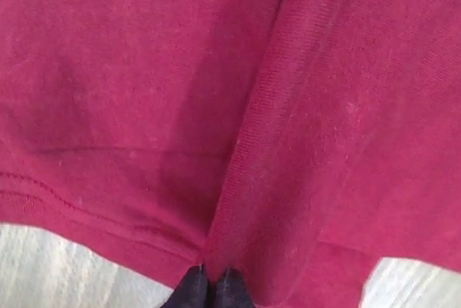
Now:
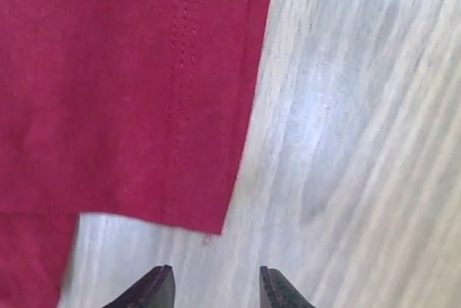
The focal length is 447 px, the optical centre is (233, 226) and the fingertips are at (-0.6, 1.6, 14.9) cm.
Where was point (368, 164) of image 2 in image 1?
out of view
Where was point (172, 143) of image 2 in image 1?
out of view
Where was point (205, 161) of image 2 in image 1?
out of view
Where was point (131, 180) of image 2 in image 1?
[443, 234]
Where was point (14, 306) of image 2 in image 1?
out of view
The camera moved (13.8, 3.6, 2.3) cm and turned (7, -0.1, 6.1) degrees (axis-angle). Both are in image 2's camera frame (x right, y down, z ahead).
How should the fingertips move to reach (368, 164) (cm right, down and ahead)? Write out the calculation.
Same point in image 1: out of view, so can't triangulate
Depth ≈ 17.6 cm
Right of the camera = (x − centre x) × depth / focal length = (368 − 233) × 17.6 / 447 = 5.3 cm
Down from the camera = (y − centre y) × depth / focal length = (164 − 226) × 17.6 / 447 = -2.4 cm
Offset = (right, down, depth) − fingertips = (5.3, -2.4, 17.6) − (-0.6, 1.6, 14.9) = (5.9, -4.0, 2.7) cm
Between the fingers? no
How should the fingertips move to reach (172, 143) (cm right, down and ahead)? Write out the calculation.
Same point in image 1: out of view, so can't triangulate
Depth ≈ 16.5 cm
Right of the camera = (x − centre x) × depth / focal length = (172 − 233) × 16.5 / 447 = -2.3 cm
Down from the camera = (y − centre y) × depth / focal length = (143 − 226) × 16.5 / 447 = -3.1 cm
Offset = (right, down, depth) − fingertips = (-2.3, -3.1, 16.5) − (-0.6, 1.6, 14.9) = (-1.7, -4.7, 1.6) cm
Between the fingers? no
